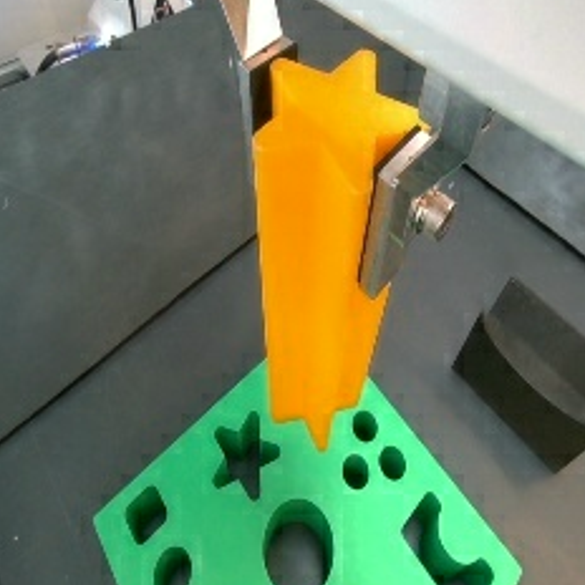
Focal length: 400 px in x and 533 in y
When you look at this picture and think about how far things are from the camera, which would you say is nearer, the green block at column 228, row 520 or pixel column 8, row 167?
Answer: green block at column 228, row 520
